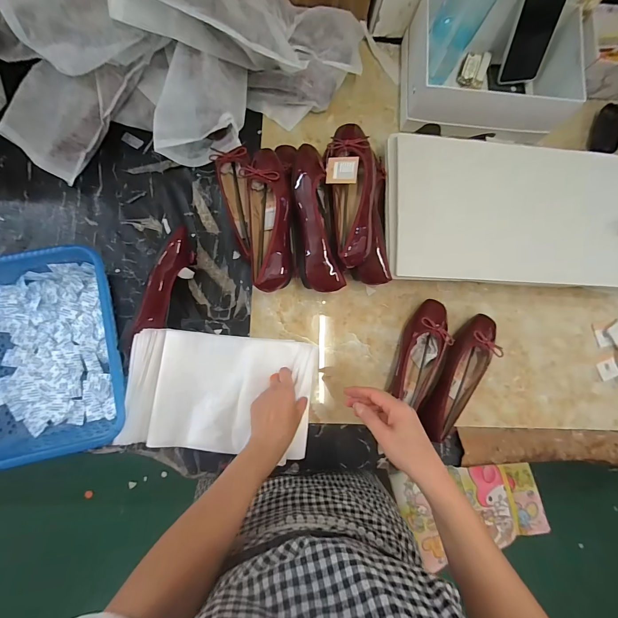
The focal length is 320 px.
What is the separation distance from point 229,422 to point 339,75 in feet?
2.231

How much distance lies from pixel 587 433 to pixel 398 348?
1.423 feet

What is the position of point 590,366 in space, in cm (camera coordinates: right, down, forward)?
(58.4, 12.0, 65.9)

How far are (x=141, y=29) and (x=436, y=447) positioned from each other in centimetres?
87.7

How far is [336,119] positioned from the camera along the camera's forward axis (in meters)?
0.646

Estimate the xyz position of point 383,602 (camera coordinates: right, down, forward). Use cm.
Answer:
(5.2, 20.6, 22.3)

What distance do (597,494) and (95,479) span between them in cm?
232.8

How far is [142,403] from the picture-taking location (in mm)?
551

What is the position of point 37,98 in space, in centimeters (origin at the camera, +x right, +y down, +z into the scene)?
(-49.4, -38.3, 57.8)

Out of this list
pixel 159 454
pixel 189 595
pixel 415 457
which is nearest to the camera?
pixel 189 595

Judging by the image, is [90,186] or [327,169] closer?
[327,169]

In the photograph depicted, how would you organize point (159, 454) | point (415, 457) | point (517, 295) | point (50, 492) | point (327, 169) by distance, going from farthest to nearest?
point (50, 492)
point (517, 295)
point (159, 454)
point (327, 169)
point (415, 457)

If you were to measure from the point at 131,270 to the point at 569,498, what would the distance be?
228.0 cm

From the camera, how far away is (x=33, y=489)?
1262 mm

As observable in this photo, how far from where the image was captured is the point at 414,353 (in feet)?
1.990

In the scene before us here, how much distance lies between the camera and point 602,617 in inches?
63.61

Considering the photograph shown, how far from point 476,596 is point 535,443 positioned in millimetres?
442

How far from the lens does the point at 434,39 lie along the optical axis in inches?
23.28

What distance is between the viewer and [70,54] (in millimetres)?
486

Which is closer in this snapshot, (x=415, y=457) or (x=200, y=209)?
(x=415, y=457)

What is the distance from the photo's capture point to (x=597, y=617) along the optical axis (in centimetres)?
163.0

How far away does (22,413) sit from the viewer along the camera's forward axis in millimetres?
561
